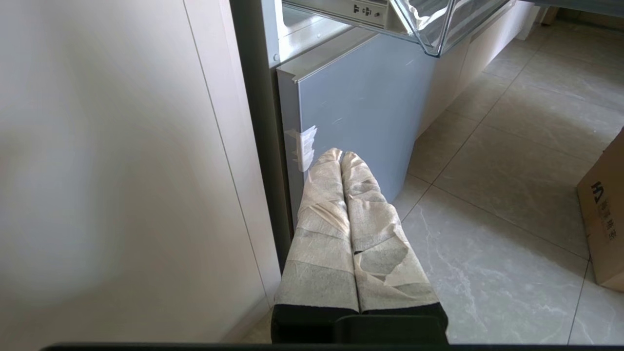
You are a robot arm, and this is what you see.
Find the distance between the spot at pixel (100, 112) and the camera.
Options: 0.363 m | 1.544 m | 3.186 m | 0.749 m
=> 0.363 m
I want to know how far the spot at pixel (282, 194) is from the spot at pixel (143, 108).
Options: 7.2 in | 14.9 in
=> 14.9 in
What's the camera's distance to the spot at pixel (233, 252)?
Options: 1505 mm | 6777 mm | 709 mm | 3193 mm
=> 709 mm
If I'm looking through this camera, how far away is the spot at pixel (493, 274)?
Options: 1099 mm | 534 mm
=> 1099 mm
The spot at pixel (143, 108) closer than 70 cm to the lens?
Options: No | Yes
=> Yes
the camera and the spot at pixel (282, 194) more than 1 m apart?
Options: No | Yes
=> No
